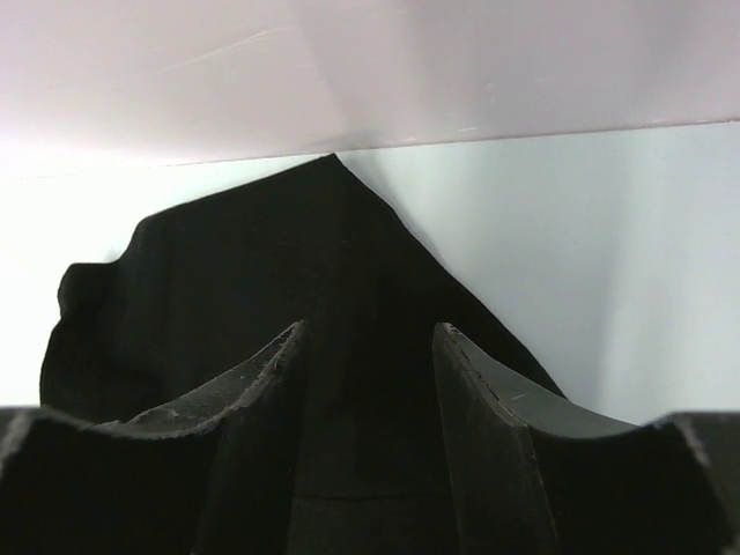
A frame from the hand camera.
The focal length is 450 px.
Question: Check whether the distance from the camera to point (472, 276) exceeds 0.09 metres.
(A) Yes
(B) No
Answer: A

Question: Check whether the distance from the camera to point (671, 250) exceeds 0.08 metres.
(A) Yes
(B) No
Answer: A

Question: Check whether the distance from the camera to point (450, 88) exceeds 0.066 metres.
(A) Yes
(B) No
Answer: A

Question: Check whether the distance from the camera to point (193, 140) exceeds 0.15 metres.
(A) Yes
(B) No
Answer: A

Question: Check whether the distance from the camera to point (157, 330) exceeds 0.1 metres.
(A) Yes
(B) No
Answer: A

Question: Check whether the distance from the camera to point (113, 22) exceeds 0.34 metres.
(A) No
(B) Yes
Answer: A

